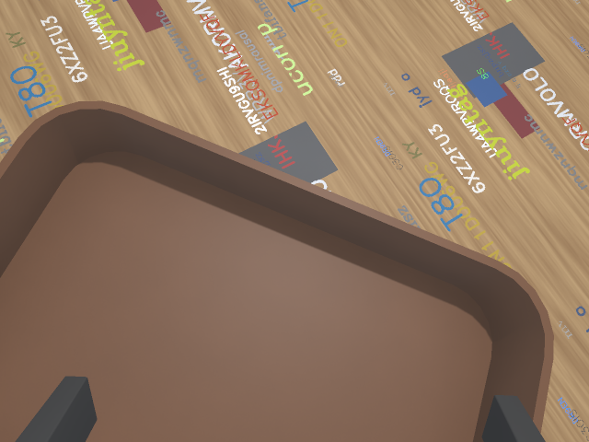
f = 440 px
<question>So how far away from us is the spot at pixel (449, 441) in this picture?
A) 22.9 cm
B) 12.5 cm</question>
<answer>A) 22.9 cm</answer>
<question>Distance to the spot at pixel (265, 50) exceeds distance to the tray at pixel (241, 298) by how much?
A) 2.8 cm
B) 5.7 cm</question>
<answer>B) 5.7 cm</answer>
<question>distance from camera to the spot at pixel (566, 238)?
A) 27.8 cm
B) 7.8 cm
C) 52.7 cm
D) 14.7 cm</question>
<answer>A) 27.8 cm</answer>
